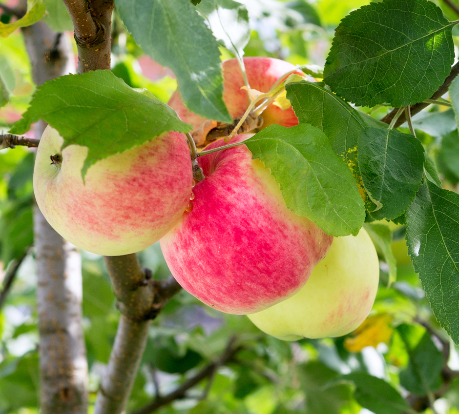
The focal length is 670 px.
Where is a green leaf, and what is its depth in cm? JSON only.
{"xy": [99, 114], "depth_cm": 27.9}
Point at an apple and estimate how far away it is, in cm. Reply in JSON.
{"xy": [241, 237], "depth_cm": 30.8}
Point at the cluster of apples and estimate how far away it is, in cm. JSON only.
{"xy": [214, 218], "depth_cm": 31.0}
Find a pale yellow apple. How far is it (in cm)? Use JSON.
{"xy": [114, 192], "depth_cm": 28.8}
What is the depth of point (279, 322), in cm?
39.0
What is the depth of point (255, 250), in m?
0.308
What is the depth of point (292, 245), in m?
0.311
